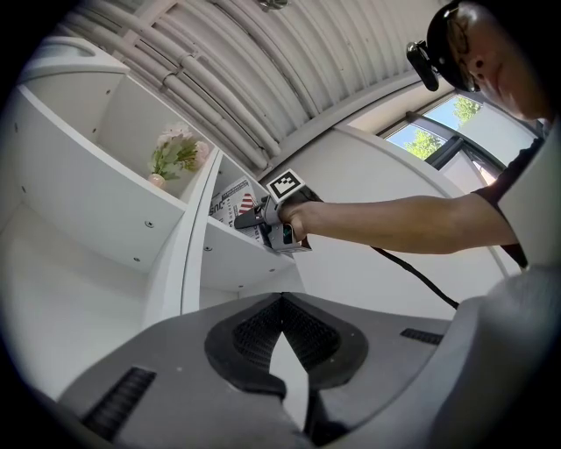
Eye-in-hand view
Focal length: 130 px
Input: In this picture, how far from the camera is pixel (290, 138) in centimeters?
Output: 124.3 cm
Input: Checking: how far is pixel (311, 314) from my camera right now in centimeters?
Output: 7.0 cm
Input: Estimate the camera's range to pixel (291, 204). Measure in centimeters.
Output: 26.6 cm
